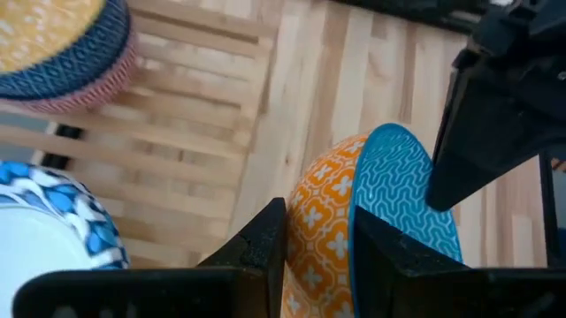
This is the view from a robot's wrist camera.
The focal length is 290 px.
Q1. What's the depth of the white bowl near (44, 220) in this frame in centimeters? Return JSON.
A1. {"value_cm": 19.9}

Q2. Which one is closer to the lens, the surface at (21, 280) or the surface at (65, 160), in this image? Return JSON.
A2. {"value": "surface at (21, 280)"}

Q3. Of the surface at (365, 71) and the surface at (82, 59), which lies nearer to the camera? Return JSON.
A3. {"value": "surface at (82, 59)"}

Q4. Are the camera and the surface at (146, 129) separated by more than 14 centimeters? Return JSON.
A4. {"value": true}

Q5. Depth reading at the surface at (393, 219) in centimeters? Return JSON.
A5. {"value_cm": 14.0}

